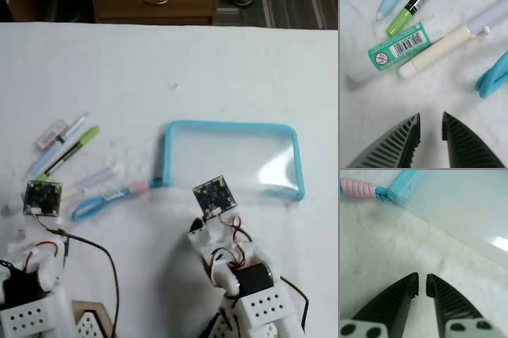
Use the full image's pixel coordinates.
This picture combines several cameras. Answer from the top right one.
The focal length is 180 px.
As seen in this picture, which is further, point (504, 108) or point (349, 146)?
point (349, 146)

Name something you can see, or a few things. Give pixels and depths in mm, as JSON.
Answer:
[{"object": "green printed label", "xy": [397, 51], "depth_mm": 143}]

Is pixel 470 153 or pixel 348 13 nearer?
pixel 470 153

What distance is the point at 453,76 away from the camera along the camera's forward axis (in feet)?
0.474

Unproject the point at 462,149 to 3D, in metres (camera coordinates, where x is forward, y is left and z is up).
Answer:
(0.097, -0.020, -0.035)

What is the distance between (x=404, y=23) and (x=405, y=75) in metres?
0.045

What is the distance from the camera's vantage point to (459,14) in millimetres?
151

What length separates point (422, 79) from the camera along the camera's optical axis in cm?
14.9

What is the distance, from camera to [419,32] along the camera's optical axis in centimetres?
14.0

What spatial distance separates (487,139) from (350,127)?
110mm

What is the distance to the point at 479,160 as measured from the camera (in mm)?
88

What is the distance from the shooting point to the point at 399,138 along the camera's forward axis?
107 millimetres

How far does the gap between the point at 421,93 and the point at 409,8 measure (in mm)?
72

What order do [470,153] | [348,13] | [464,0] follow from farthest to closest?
[348,13]
[464,0]
[470,153]

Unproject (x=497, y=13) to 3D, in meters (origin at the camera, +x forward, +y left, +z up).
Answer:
(0.142, -0.057, 0.055)

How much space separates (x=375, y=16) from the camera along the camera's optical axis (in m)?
0.170

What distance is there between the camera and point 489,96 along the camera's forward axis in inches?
5.36
